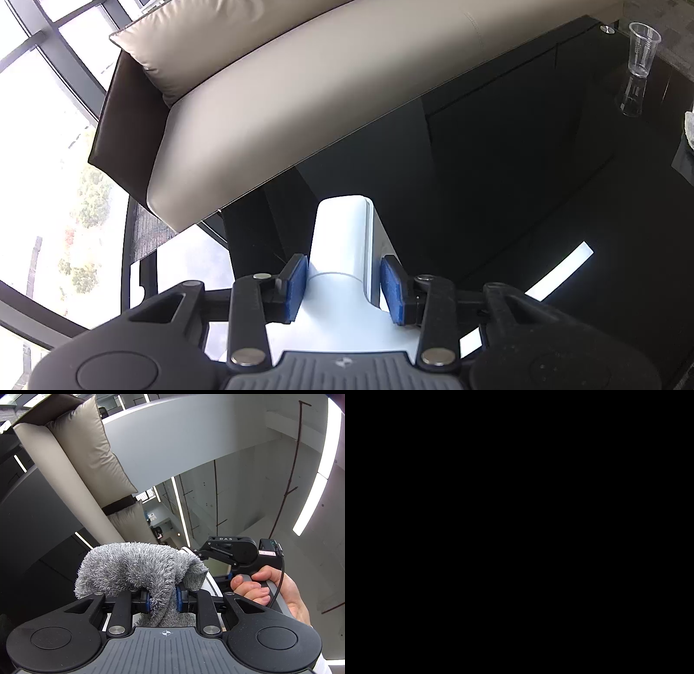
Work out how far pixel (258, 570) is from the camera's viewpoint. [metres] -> 0.23 meters.
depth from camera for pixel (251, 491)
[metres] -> 4.03 meters.
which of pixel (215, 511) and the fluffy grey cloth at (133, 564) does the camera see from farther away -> Pixel (215, 511).
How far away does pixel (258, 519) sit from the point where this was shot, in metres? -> 4.46 meters.
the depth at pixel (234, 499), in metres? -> 4.95 meters.
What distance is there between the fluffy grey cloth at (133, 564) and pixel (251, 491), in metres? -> 4.97 meters.
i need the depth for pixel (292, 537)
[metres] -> 3.26 meters.
